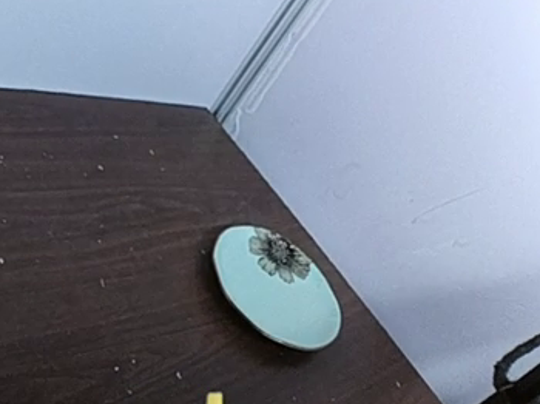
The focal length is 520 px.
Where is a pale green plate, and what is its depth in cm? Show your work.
Location: (278, 289)
Endpoints: (222, 234), (330, 342)
Apparent size = sqrt((330 - 222)**2 + (342 - 234)**2) = 153 px
Physical size ~ 19.5 cm
Depth = focal length * physical size / apparent size = 520 * 19.5 / 153 = 66.3 cm
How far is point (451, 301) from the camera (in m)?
0.726
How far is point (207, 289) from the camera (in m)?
0.605
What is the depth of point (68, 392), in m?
0.406
